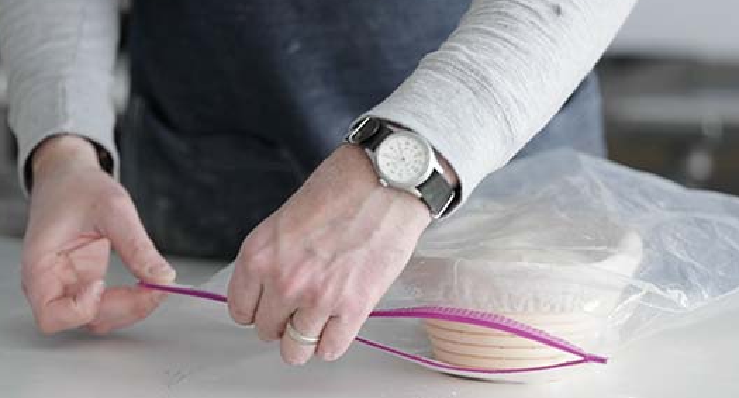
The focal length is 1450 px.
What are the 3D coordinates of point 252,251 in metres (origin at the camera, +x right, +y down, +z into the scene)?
(-0.06, 0.03, 0.79)

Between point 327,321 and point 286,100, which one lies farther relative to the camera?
point 286,100

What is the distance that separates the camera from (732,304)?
920 mm

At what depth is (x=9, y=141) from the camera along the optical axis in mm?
2672

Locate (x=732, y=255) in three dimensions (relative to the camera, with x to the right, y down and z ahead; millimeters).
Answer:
(232, 36, 924)

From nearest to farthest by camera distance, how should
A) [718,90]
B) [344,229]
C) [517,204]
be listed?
1. [344,229]
2. [517,204]
3. [718,90]

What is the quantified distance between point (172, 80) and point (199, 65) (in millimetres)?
39

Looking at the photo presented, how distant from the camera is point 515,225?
888mm

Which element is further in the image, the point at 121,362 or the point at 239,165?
the point at 239,165

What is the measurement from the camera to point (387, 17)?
1144 mm

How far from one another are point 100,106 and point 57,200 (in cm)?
12

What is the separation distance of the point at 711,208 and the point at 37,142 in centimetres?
47

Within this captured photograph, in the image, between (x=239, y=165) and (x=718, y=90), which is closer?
(x=239, y=165)

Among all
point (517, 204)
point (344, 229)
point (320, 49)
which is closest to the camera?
point (344, 229)

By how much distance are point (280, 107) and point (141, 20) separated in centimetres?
17

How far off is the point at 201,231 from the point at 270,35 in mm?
205

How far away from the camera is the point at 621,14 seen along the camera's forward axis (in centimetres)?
89

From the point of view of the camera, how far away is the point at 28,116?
3.40 feet

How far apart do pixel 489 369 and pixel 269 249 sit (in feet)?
0.47

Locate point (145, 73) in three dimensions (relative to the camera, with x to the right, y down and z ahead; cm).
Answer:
(-20, -11, 128)

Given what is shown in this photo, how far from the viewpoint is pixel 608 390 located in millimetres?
818

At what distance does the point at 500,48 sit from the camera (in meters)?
0.81

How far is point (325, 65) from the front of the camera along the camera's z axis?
116 centimetres
